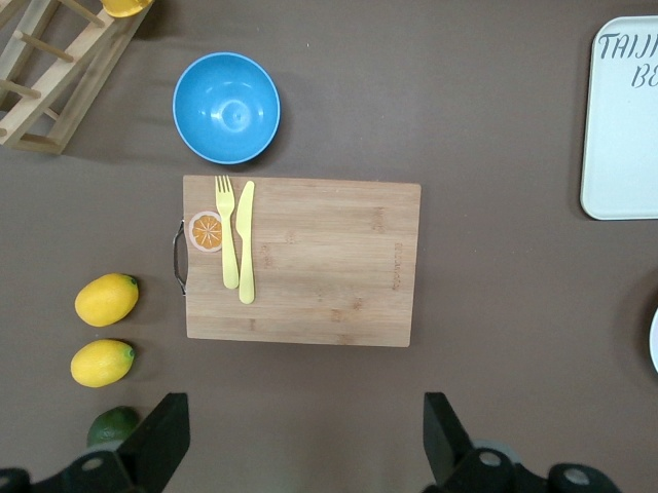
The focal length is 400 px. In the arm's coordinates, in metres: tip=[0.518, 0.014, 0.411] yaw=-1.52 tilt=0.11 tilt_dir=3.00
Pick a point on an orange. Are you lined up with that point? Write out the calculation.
Orange: at (207, 223)
Spot straight below the gripper: (330, 239)
Gap right in the picture ≈ -0.172 m
Gap up in the picture ≈ 0.027 m
Picture right, in the arm's axes = (cos(yaw), sin(yaw)) = (cos(-1.52), sin(-1.52)) = (0.051, -0.999)
Picture up, in the arm's axes = (-sin(yaw), cos(yaw)) = (0.999, 0.051)
Move = gap right × picture right + gap up × picture up = -0.172 × (0.051, -0.999) + 0.027 × (0.999, 0.051) = (0.018, 0.173) m
Goal = tip + move = (0.518, 0.014) + (0.018, 0.173) = (0.536, 0.187) m
Distance to move = √(0.018² + 0.173²) = 0.174 m
Lined up (within 0.02 m)? 0.174 ≥ 0.02, so no
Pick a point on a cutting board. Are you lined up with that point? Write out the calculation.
Cutting board: at (334, 245)
Spot straight below the gripper: (330, 239)
Gap right in the picture ≈ 0.005 m
Gap up in the picture ≈ -0.009 m
Picture right, in the arm's axes = (cos(yaw), sin(yaw)) = (cos(-1.52), sin(-1.52)) = (0.051, -0.999)
Picture up, in the arm's axes = (-sin(yaw), cos(yaw)) = (0.999, 0.051)
Move = gap right × picture right + gap up × picture up = 0.005 × (0.051, -0.999) + (-0.009) × (0.999, 0.051) = (-0.009, -0.005) m
Goal = tip + move = (0.518, 0.014) + (-0.009, -0.005) = (0.509, 0.009) m
Distance to move = √((-0.009)² + (-0.005)²) = 0.010 m
Lined up (within 0.02 m)? 0.010 < 0.02, so yes
